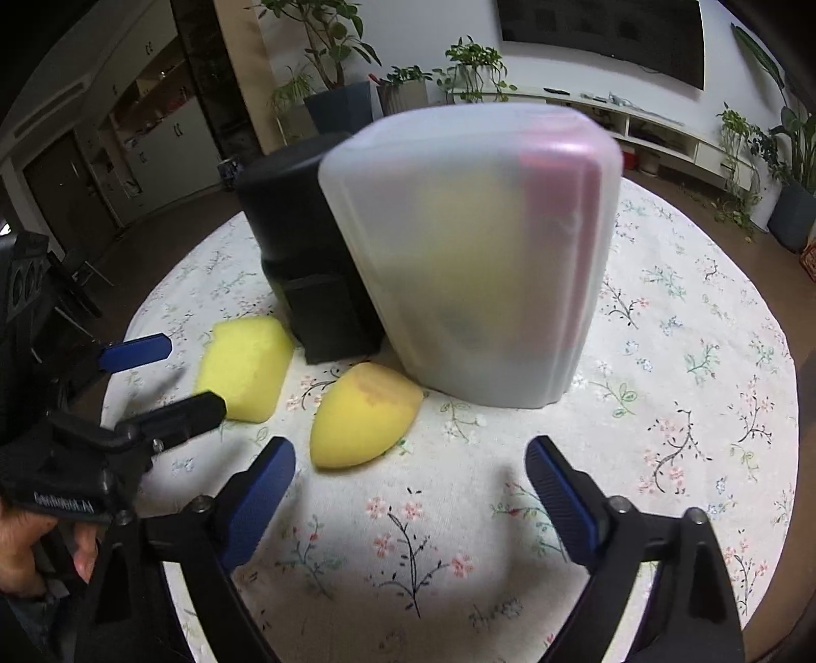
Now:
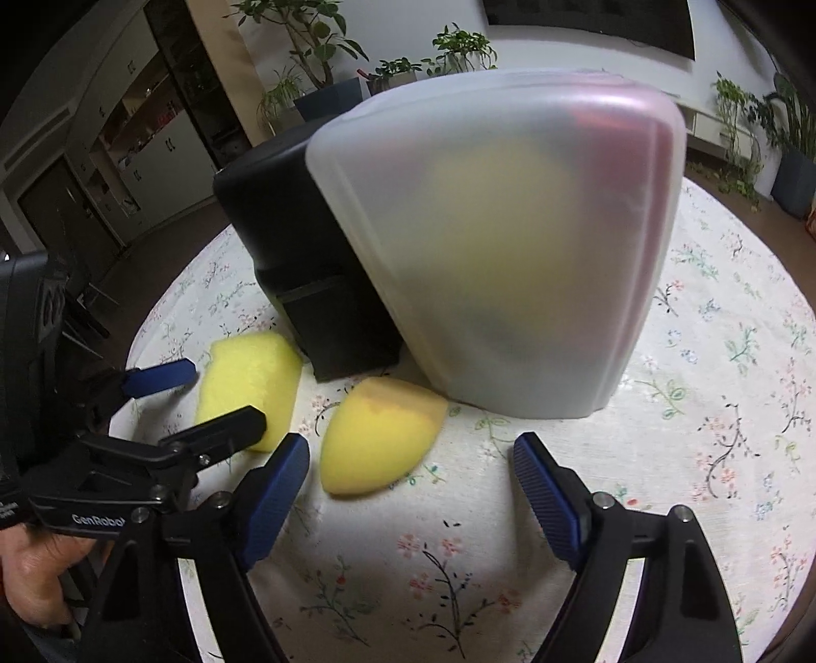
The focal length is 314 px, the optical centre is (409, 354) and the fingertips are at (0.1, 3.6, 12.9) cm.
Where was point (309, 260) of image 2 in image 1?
[310, 255]
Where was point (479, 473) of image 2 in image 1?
[441, 448]
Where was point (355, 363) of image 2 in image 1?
[342, 349]
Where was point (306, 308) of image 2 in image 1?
[303, 298]
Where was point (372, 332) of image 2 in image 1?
[358, 323]
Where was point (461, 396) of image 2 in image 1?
[430, 383]
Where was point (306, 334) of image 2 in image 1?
[301, 321]
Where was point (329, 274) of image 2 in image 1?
[328, 269]
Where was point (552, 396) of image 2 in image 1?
[508, 388]
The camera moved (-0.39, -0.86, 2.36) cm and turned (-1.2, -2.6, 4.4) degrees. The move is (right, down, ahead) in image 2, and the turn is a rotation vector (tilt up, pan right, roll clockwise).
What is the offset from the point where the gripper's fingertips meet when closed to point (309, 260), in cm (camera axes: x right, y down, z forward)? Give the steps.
In image 1: (310, 255)
Lens distortion: too large to triangulate
Depth ~ 11.9 cm
Right of the camera ~ -4.0 cm
Down from the camera ~ -3.8 cm
Offset = (right, down, depth) - fingertips = (-4.0, -3.8, 11.9) - (0.1, 3.6, 12.9) = (-4.1, -7.4, -1.0) cm
Between the fingers? no
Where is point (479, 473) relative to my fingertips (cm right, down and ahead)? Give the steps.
In image 1: (441, 448)
Lens distortion: too large to triangulate
Depth ~ 12.1 cm
Right of the camera ~ 2.9 cm
Down from the camera ~ 4.9 cm
Offset = (right, down, depth) - fingertips = (2.9, 4.9, 12.1) - (0.1, 3.6, 12.9) = (2.8, 1.3, -0.8) cm
Between the fingers? maybe
